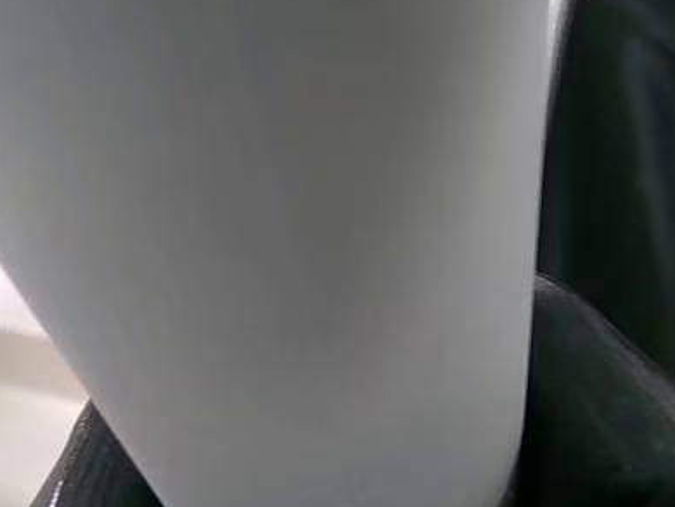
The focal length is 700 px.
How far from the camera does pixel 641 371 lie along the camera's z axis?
2.57 inches

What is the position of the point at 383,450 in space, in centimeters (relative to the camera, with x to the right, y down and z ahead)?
(0.3, 1.5, 5.3)

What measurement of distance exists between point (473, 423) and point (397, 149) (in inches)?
0.89

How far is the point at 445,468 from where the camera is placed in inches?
2.23

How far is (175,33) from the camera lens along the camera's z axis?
0.04 m

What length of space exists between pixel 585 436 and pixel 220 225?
0.04 meters

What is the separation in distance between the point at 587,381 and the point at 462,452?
0.58 inches

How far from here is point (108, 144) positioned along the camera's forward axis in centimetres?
4.8

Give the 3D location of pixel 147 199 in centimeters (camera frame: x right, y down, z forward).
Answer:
(-1.4, -0.4, 5.0)

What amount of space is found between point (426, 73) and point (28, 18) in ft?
0.09

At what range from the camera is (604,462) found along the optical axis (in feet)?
0.19

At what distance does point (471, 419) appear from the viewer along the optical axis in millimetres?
56

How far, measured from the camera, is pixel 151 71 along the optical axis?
45 mm

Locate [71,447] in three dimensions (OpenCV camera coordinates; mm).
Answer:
(-26, 19, 67)

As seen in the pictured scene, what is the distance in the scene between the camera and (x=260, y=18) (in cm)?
4.4

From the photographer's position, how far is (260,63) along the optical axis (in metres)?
0.05

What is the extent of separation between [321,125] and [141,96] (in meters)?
0.01
